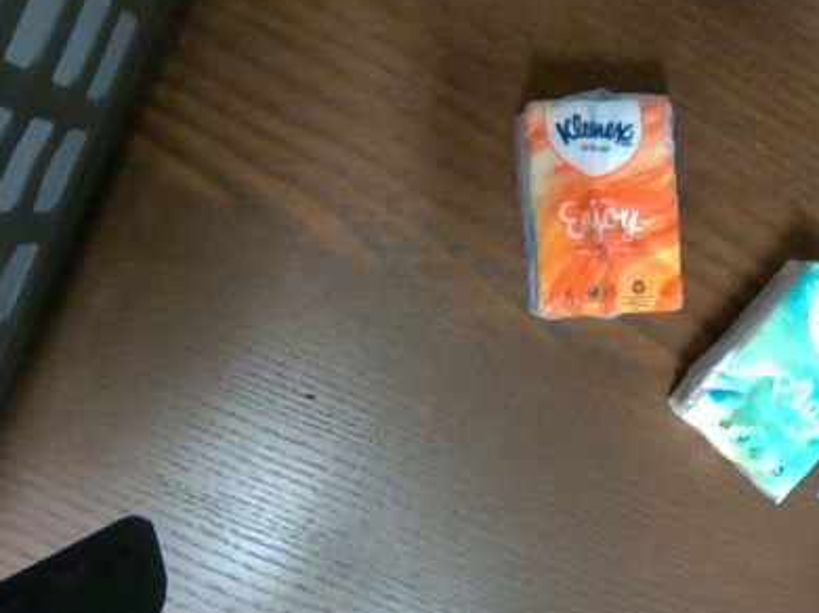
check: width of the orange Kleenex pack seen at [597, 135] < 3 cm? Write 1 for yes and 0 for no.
0

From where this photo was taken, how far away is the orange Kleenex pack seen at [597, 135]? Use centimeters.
Depth: 23.0 cm.

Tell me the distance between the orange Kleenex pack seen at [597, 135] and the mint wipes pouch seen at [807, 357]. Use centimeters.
Close to 10.7 cm.

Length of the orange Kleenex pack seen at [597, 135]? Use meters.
Somewhere around 0.075 m.

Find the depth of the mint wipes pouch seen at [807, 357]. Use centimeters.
Depth: 23.8 cm.

